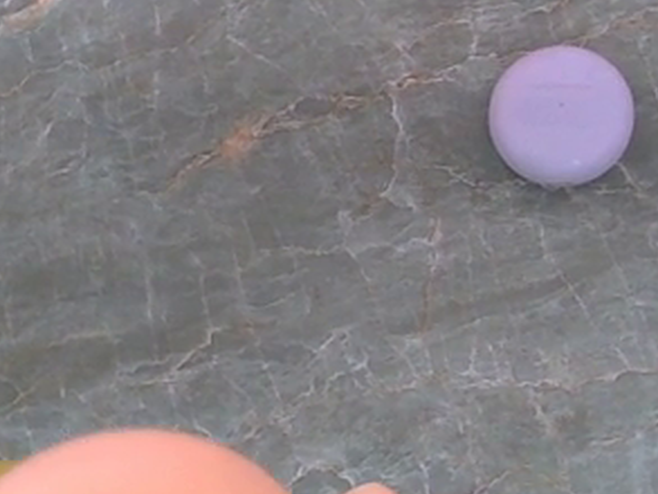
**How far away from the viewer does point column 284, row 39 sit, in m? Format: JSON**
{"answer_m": 0.343}

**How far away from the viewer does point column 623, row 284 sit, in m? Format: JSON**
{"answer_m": 0.293}

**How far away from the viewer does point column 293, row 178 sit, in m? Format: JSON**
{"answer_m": 0.329}

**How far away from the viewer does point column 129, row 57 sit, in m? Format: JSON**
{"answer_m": 0.357}

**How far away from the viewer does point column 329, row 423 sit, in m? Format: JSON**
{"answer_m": 0.307}

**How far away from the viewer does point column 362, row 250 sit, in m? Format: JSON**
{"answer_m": 0.317}

